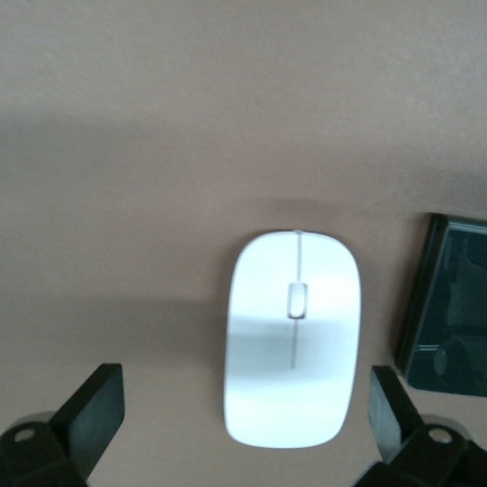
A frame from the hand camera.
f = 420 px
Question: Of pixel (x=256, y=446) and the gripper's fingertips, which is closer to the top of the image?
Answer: the gripper's fingertips

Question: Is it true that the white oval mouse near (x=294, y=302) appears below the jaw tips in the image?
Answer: no

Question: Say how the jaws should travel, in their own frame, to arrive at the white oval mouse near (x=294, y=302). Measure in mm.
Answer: right by 19 mm; up by 32 mm; forward by 13 mm

